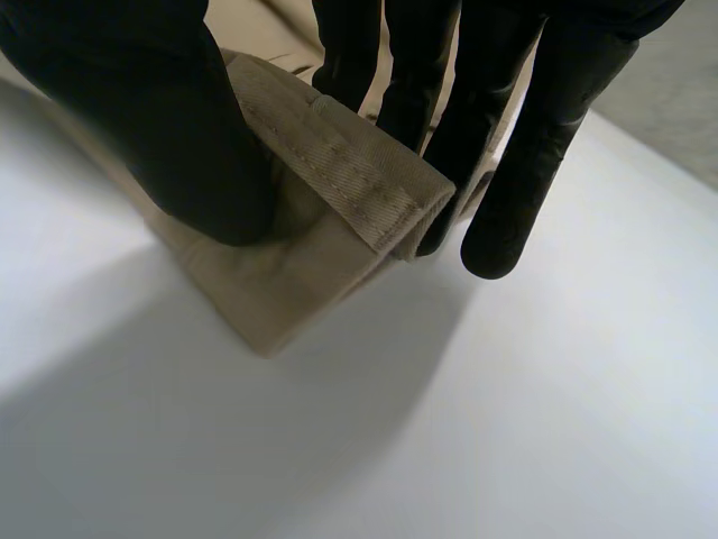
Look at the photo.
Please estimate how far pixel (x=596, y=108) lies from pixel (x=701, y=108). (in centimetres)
Just about 11.3 cm.

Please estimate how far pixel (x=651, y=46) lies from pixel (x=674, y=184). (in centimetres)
Just about 16.9 cm.

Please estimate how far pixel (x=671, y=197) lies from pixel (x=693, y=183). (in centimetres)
Just about 7.4 cm.

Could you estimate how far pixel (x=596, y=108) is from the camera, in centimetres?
57.7 cm or so.

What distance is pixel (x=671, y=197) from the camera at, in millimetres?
499 mm from the camera.

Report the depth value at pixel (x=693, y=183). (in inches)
It's about 21.2 in away.

